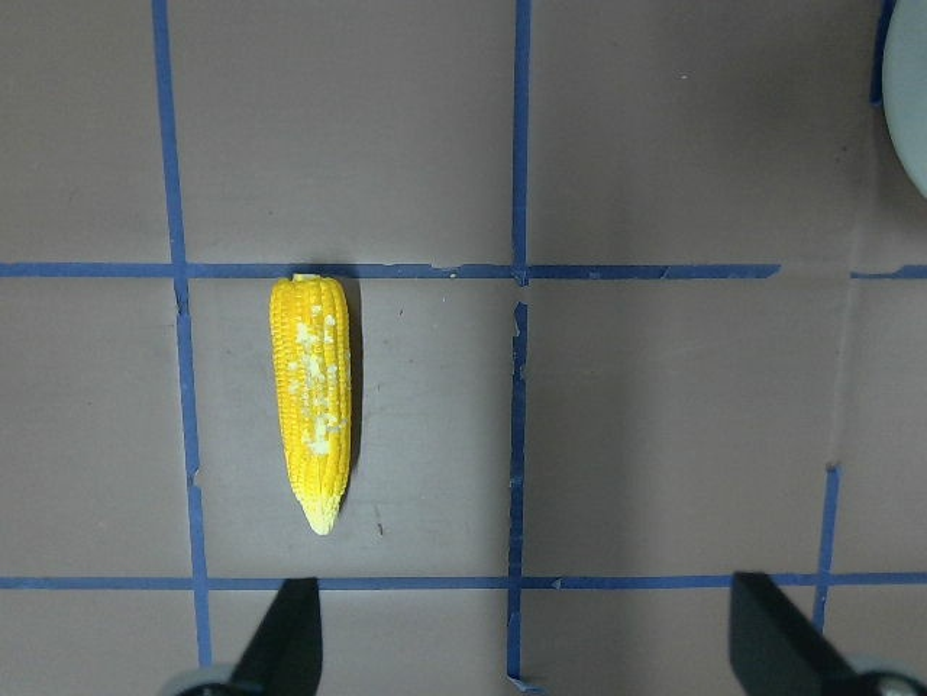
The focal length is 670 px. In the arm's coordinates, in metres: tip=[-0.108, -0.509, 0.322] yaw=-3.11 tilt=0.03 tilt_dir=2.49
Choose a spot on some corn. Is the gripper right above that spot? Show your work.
Corn: at (307, 303)
Spot straight below the gripper: (476, 369)
Error right in the image ~ -0.108 m
Error up in the image ~ 0.052 m
Image right, in the arm's axes = (cos(yaw), sin(yaw)) = (cos(-3.11), sin(-3.11)) = (-1.000, -0.032)
Image up, in the arm's axes = (-sin(yaw), cos(yaw)) = (0.032, -1.000)
Move = error right * image right + error up * image up = -0.108 * (-1.000, -0.032) + 0.052 * (0.032, -1.000) = (0.110, -0.049) m
Target = tip + move = (-0.108, -0.509) + (0.110, -0.049) = (0.002, -0.558) m
Length of the move = sqrt(0.110**2 + (-0.049)**2) = 0.120 m
Lined up (within 0.02 m)? 0.120 >= 0.02, so no
